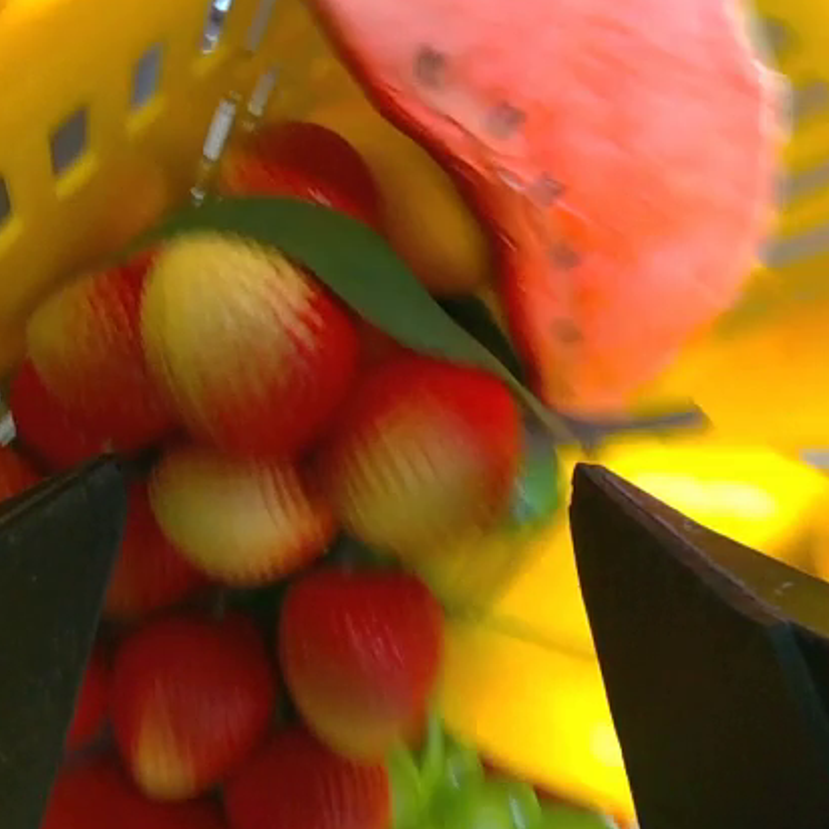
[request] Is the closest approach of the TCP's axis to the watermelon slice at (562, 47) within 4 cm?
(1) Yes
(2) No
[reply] (2) No
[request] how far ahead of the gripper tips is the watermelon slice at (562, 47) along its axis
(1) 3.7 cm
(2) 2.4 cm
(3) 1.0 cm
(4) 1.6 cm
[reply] (1) 3.7 cm
